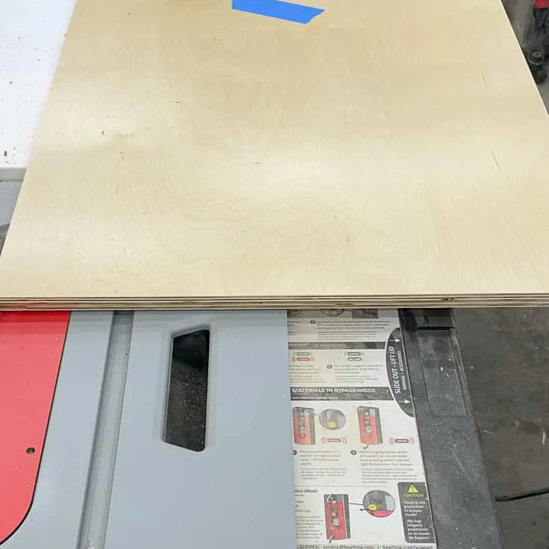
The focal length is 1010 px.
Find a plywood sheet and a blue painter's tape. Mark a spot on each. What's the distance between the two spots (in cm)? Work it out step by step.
Plywood sheet: at (297, 144), depth: about 100.1 cm
Blue painter's tape: at (275, 8), depth: about 117.9 cm
Difference across the image: about 19.5 cm
Depth difference = 117.9 - 100.1 = 17.8 cm
Total distance = sqrt(difference across the image^2 + depth difference^2) = sqrt(19.5^2 + 17.8^2) = 26.4 cm
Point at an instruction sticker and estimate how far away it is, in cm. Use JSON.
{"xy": [355, 436], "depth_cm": 83.6}
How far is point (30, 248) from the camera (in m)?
0.91
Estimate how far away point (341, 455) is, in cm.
82.7
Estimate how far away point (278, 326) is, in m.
0.88
